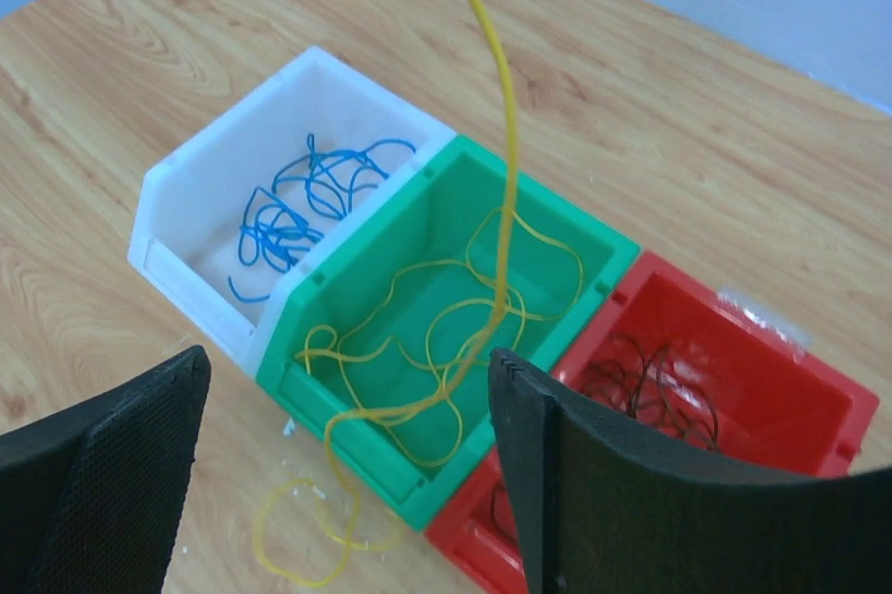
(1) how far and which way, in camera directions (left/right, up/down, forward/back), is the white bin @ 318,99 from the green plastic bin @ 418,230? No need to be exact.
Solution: 0.06m left, 0.09m up, 0.04m forward
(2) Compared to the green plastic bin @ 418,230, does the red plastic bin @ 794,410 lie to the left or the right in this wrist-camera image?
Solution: right
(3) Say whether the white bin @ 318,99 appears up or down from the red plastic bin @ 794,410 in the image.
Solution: up
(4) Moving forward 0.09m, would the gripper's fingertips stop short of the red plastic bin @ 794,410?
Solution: no
